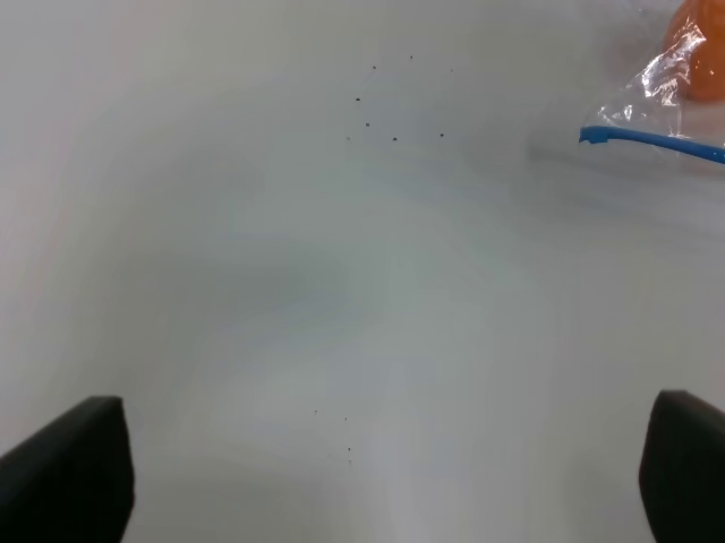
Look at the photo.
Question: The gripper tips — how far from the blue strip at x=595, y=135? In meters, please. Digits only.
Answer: 0.391

